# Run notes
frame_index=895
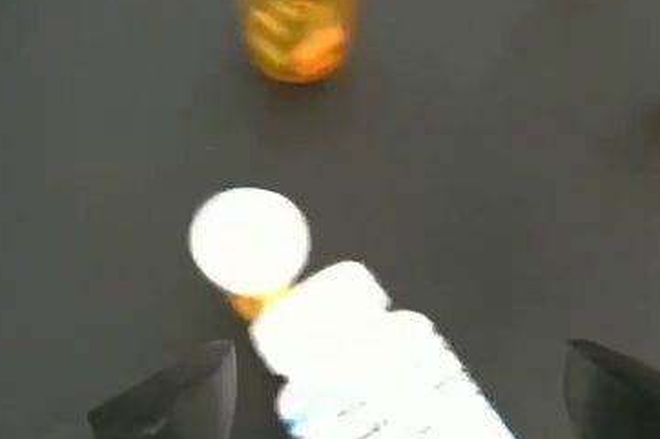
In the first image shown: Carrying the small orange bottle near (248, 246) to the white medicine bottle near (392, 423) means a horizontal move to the right in the frame.
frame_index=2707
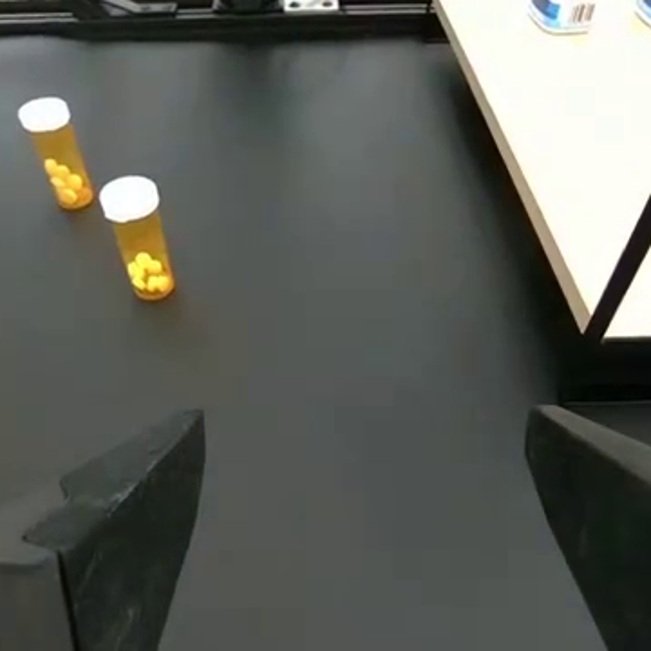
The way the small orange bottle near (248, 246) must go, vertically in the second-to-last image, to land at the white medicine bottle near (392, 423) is down.
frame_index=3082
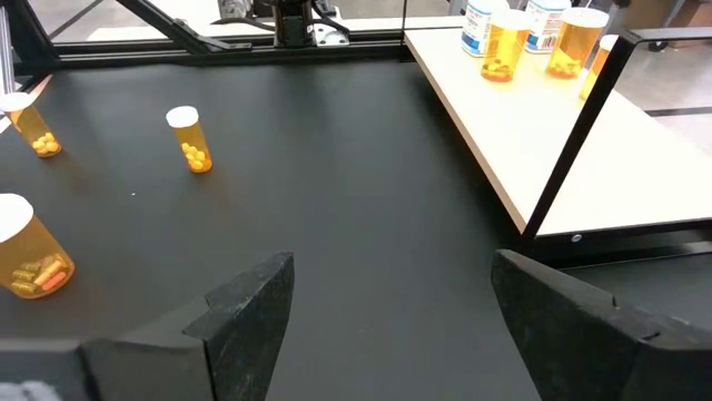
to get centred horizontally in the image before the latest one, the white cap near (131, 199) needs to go right.
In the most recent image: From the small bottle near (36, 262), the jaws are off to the right as seen in the photo.
